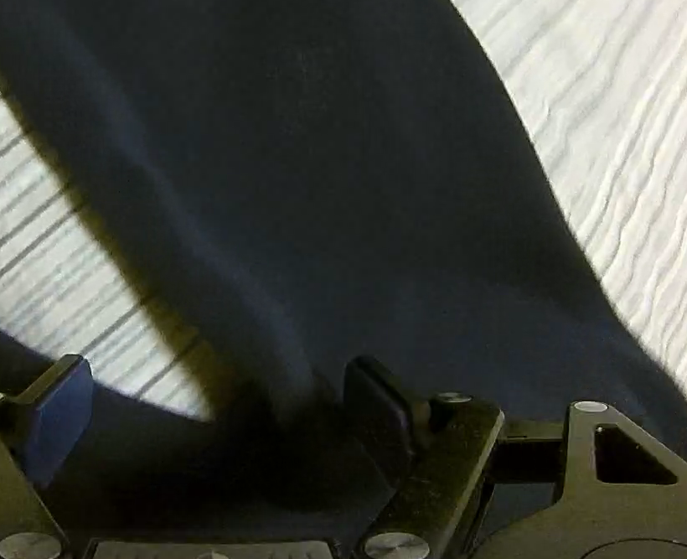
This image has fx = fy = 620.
Q1. Tell me the distance from the camera to point (354, 225).
A1. The distance from the camera to point (354, 225) is 18.3 cm.

Q2. From the camera, how far is the dark garment near (180, 41)?
A2. The scene depth at the dark garment near (180, 41) is 17.8 cm.

Q3. Tell me how far it is between the dark garment near (180, 41) and point (103, 250).
A3. Going straight from the dark garment near (180, 41) to point (103, 250) covers 7.1 cm.

Q4. From the camera's point of view, is point (103, 250) or point (348, 282) farther away?
A4. As for point (348, 282) and point (103, 250), the farther away is point (348, 282).

Q5. Taking depth into account, what's the distance between point (348, 282) and point (354, 225)?
A5. The vector from point (348, 282) to point (354, 225) has a length of 1.7 cm.

Q6. How far away from the viewer does point (119, 335) sit?
A6. Point (119, 335) appears at a camera distance of 14.9 cm.

